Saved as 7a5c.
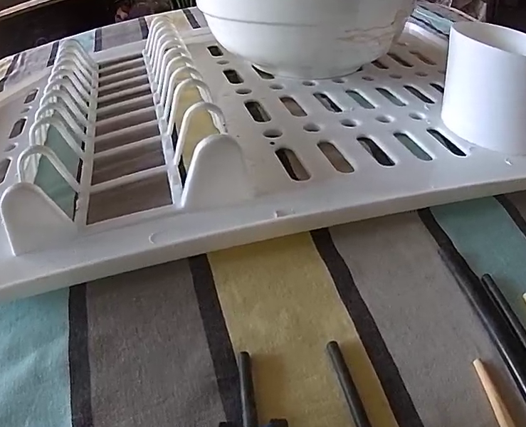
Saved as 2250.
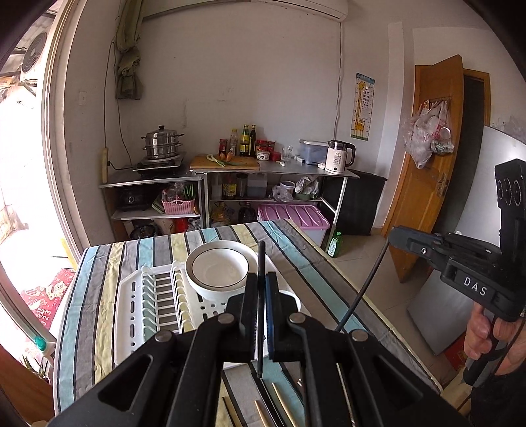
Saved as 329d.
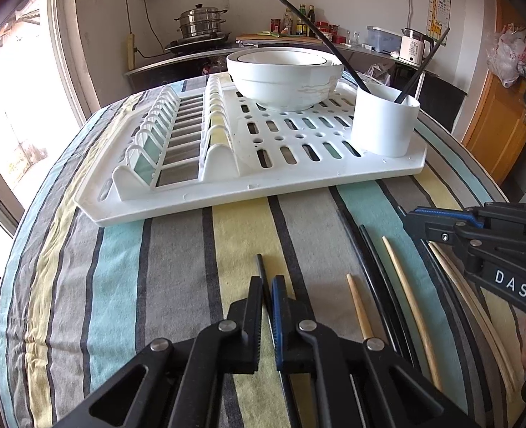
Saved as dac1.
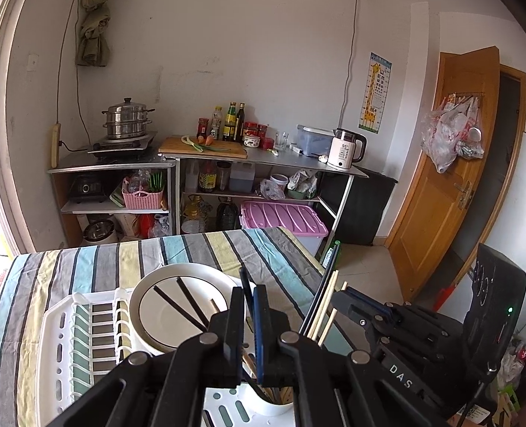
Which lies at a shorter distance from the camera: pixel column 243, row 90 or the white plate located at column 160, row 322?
white plate located at column 160, row 322

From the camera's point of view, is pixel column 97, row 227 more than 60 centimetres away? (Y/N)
Y

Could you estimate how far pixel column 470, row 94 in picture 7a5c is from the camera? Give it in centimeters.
21.7

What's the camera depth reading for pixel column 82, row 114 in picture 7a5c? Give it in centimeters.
26.3

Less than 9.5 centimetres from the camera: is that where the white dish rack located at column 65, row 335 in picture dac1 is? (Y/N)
N

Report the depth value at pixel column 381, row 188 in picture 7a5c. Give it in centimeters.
19.1

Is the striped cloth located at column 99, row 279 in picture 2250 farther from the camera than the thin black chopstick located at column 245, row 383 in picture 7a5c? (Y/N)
Y

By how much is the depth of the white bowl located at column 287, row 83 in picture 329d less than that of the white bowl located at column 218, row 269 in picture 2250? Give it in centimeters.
20.9

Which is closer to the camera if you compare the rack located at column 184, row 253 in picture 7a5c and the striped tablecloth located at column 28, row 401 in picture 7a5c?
striped tablecloth

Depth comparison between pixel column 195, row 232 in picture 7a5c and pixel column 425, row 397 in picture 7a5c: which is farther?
pixel column 195, row 232 in picture 7a5c

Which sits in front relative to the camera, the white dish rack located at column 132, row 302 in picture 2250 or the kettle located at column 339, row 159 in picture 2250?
white dish rack

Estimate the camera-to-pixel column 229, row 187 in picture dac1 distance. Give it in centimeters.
151.0

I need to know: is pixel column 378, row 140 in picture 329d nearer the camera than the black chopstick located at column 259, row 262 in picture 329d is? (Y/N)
N

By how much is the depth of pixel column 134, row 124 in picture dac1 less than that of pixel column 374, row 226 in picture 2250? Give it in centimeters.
100.8

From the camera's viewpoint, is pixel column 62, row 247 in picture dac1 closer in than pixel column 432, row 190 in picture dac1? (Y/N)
Y

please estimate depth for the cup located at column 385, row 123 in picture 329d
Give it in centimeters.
16.9

